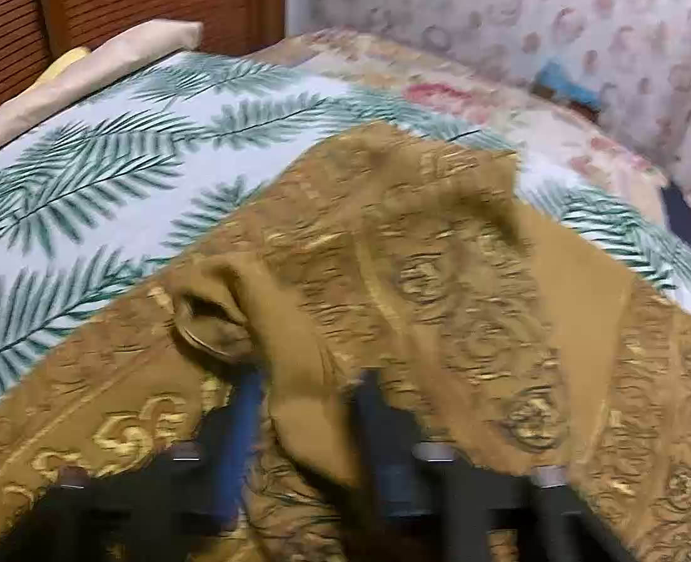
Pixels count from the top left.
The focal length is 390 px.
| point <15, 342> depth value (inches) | 5 |
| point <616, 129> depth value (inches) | 58 |
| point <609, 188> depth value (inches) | 31 |
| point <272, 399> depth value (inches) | 4 |
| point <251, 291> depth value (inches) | 5 |
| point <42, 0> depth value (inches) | 18 |
